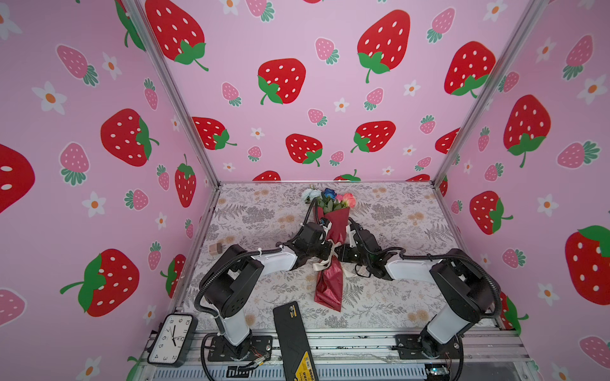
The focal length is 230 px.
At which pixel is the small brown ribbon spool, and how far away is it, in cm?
(218, 246), 98.8 cm
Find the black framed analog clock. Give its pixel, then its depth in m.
(174, 331), 0.763 m
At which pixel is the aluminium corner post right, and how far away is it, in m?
(438, 178), 1.242 m
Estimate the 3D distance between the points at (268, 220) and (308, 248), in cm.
41.9
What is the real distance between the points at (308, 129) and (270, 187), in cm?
37.3
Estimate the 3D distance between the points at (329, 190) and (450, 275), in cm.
69.7
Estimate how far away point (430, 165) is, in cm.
120.7
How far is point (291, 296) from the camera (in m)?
0.865
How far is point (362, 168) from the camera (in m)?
1.221
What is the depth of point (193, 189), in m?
1.081
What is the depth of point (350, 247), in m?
0.838
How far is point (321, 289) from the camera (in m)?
0.846
